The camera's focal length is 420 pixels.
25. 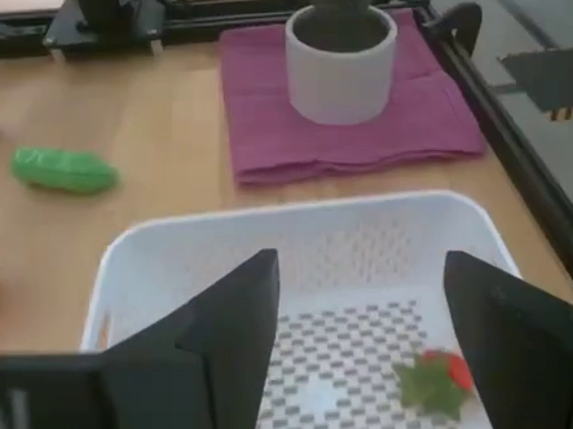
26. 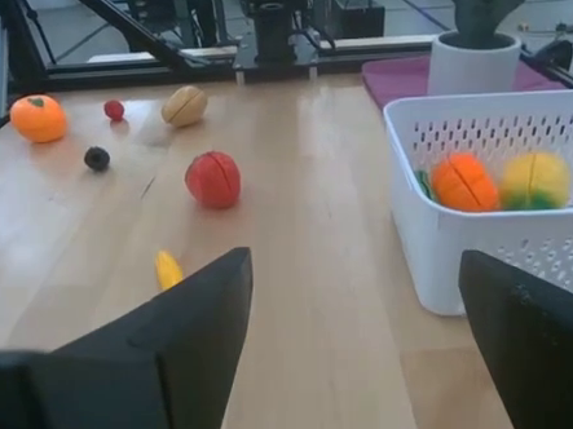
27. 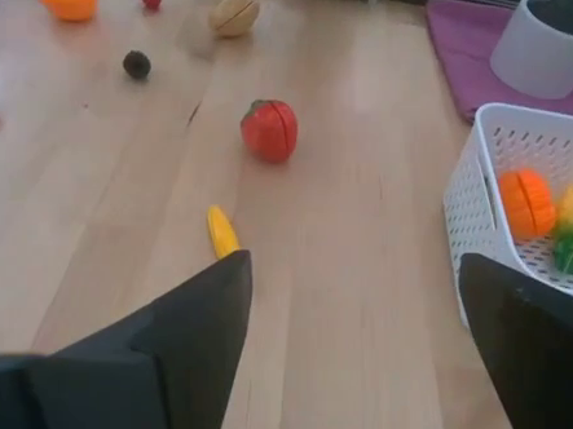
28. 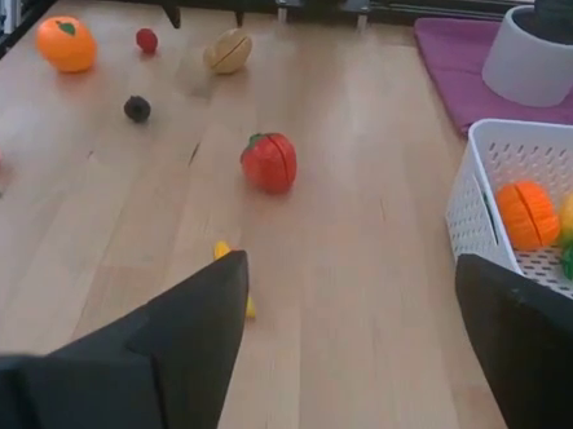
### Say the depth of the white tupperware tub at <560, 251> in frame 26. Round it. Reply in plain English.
Relative to the camera, the white tupperware tub at <560, 251> in frame 26 sits at a depth of 20 cm.

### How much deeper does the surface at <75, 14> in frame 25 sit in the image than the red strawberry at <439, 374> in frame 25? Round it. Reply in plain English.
The depth of the surface at <75, 14> in frame 25 exceeds that of the red strawberry at <439, 374> in frame 25 by 25 cm.

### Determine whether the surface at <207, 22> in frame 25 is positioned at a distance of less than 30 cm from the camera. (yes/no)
No

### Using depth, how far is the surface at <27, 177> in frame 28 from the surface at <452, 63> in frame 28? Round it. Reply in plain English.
From the surface at <27, 177> in frame 28 to the surface at <452, 63> in frame 28 it is 46 cm.

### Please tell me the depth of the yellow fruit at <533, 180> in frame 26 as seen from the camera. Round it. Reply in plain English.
Looking through the camera, the yellow fruit at <533, 180> in frame 26 is about 29 cm away.

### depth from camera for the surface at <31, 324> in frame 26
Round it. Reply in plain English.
The surface at <31, 324> in frame 26 appears at a camera distance of 28 cm.

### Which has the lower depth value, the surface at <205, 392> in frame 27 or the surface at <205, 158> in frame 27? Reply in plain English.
Between the surface at <205, 158> in frame 27 and the surface at <205, 392> in frame 27, the nearer to the camera turns out to be the surface at <205, 392> in frame 27.

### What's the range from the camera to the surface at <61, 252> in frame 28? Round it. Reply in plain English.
The range from the camera to the surface at <61, 252> in frame 28 is 31 cm.

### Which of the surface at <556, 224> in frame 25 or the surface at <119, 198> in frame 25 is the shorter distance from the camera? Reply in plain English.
Between the surface at <556, 224> in frame 25 and the surface at <119, 198> in frame 25, the lens is nearest to the surface at <556, 224> in frame 25.

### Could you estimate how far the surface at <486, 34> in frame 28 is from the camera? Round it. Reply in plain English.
The estimated depth of the surface at <486, 34> in frame 28 from the camera is 54 cm.

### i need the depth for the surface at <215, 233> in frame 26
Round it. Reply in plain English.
The surface at <215, 233> in frame 26 is at a depth of 34 cm.

